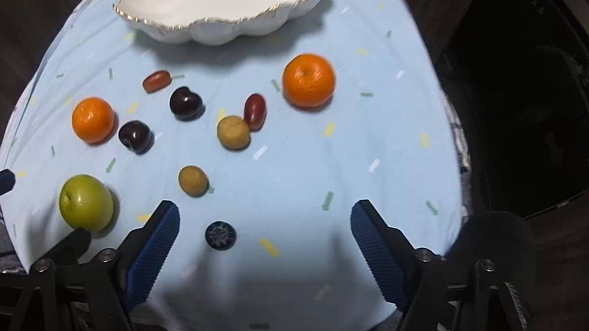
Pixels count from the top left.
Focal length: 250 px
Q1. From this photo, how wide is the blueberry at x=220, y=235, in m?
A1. approximately 0.023 m

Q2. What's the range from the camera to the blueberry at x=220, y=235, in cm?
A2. approximately 16.8 cm

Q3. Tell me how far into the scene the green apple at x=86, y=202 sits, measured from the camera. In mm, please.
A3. approximately 150 mm

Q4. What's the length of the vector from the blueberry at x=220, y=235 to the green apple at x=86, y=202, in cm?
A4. approximately 10.6 cm

